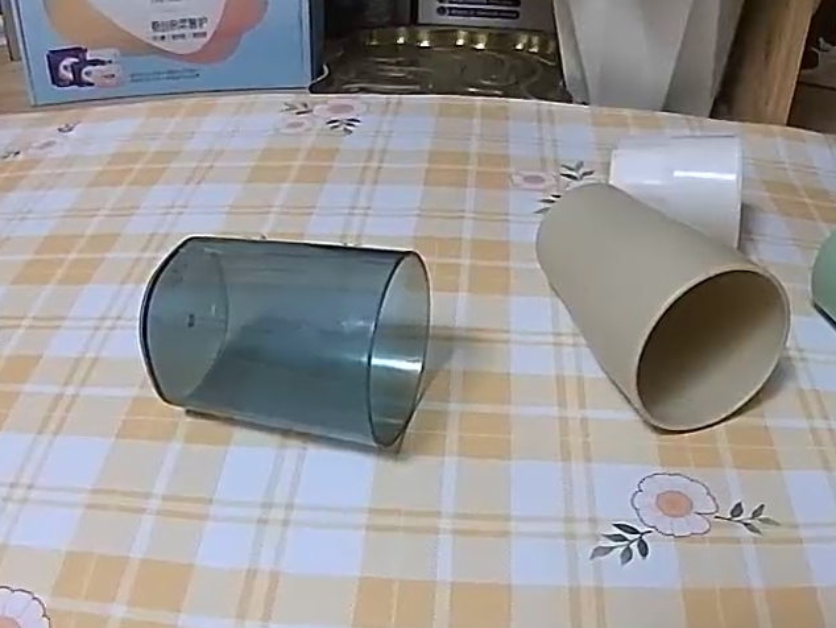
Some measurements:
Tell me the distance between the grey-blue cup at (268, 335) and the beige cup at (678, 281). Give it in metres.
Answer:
About 0.140 m.
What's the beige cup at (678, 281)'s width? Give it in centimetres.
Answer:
roughly 6.4 cm
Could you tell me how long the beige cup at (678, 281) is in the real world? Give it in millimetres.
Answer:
It's 117 mm long.
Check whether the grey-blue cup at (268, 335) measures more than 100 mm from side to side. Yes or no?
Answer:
No
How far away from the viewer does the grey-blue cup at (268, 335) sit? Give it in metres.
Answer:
I'd say 0.260 m.
